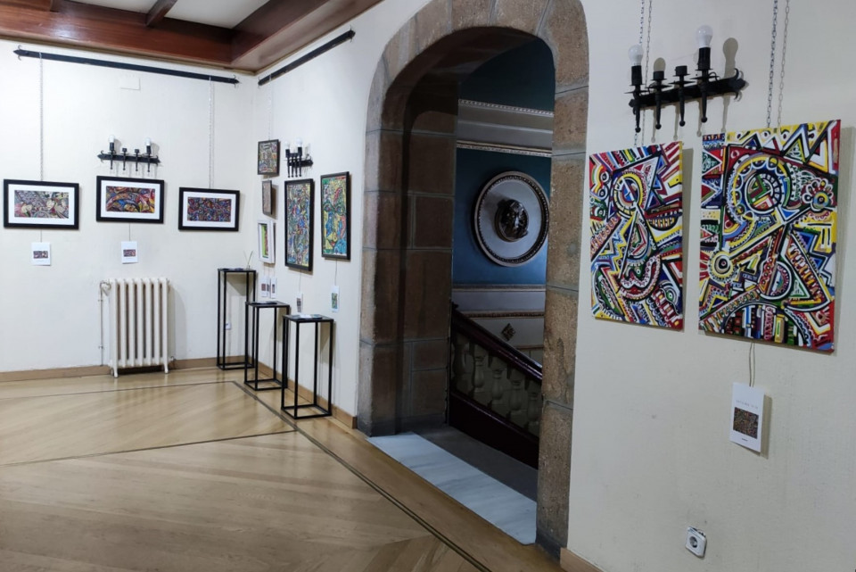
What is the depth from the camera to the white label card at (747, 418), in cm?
232.8
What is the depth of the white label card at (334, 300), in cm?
544.5
